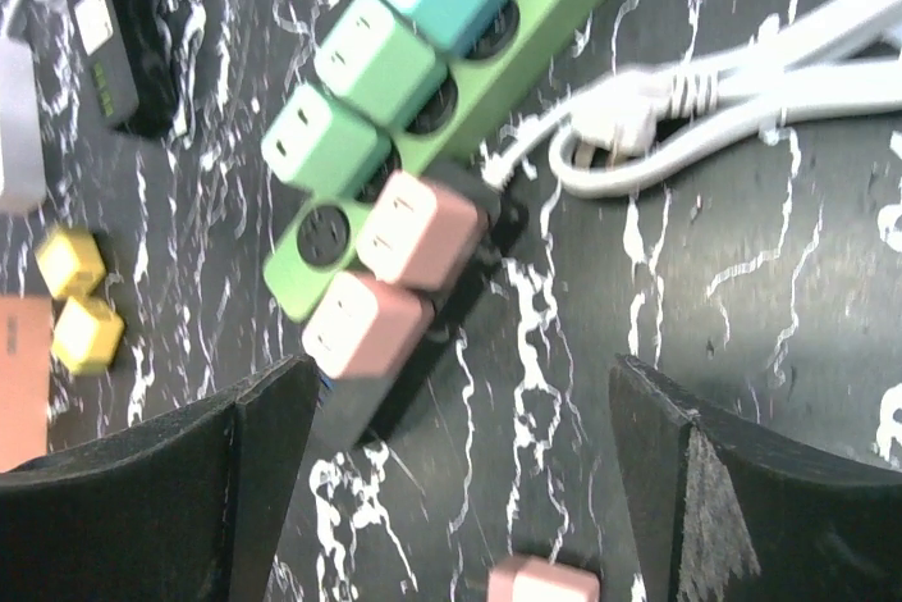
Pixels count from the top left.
(1) From the camera's view, does putting your hand on the right side of the plug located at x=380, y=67 and pushing move the plug toward the black power strip located at x=113, y=12?
a) no
b) yes
Solution: b
(2) A laser rangefinder at the camera fires one pulse that strikes both the plug and the black power strip located at x=113, y=12. Does the reflection off the plug come back earlier?
a) no
b) yes
Solution: b
(3) Of the statements the plug is nearer or the black power strip located at x=113, y=12 is nearer, regarding closeness to the lens, which one holds?
a) the black power strip is nearer
b) the plug is nearer
Solution: b
(4) If the camera rolled a half turn around its lens axis, which side of the image would the black power strip located at x=113, y=12 be on, right or left?
a) right
b) left
Solution: a
(5) If the screen darkens row by row starting at the top, which of the socket strip located at x=361, y=402 or the plug goes dark first?
a) the plug
b) the socket strip
Solution: a
